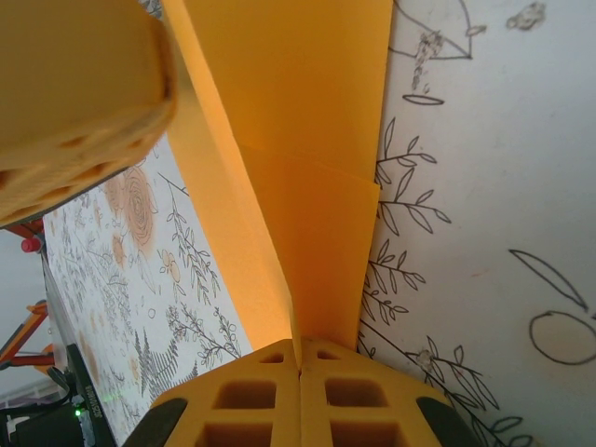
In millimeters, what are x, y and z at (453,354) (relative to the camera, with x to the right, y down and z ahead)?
(28, 24, 66)

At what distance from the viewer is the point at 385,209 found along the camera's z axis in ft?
0.238

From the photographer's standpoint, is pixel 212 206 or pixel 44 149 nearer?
pixel 44 149

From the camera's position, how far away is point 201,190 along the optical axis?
0.405ft

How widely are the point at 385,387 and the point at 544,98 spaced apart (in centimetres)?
5.4

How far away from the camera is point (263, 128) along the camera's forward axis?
0.072 meters

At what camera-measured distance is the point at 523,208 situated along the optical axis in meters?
0.054

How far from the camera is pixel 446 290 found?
0.065 meters

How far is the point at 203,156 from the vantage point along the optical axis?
11.8 centimetres

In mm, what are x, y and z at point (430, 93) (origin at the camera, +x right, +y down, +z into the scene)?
(22, -22, 62)

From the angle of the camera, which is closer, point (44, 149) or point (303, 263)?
point (44, 149)

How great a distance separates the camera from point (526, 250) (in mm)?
54

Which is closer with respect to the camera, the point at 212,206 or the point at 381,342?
the point at 381,342

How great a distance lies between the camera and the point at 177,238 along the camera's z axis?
0.153 m

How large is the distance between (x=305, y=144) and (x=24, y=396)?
830 mm

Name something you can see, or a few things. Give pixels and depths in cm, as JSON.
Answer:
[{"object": "paper", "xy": [298, 139], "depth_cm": 7.1}]

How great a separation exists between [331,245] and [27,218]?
7.3 centimetres

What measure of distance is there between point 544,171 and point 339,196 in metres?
0.035
